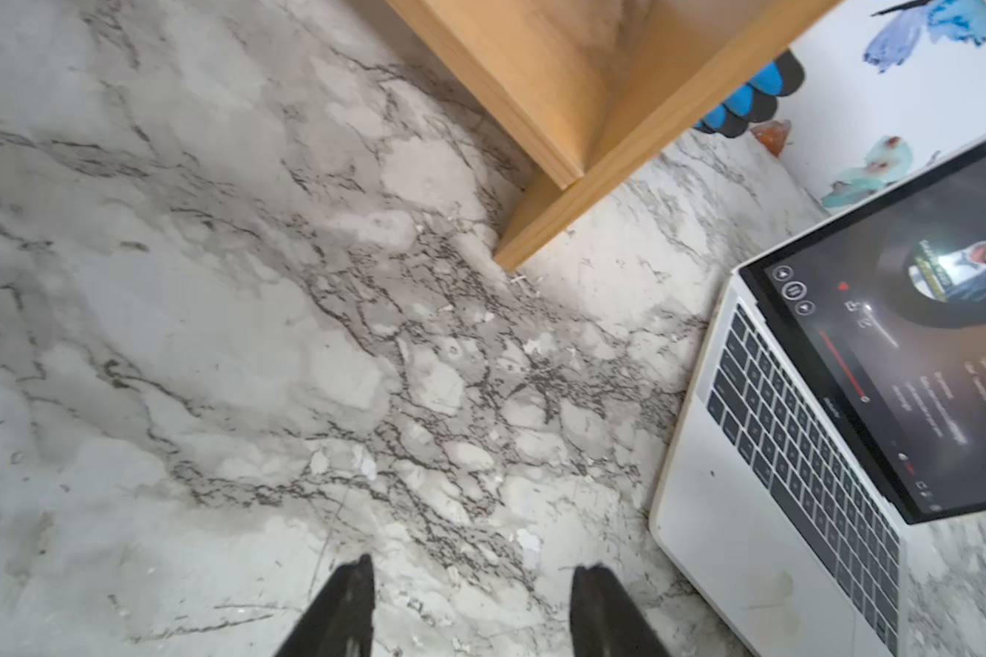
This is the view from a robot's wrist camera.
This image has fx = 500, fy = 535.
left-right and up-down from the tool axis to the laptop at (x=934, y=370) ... Right 335mm and down 111mm.
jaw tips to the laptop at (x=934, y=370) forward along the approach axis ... 238mm.
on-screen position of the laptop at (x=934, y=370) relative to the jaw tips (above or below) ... Above.
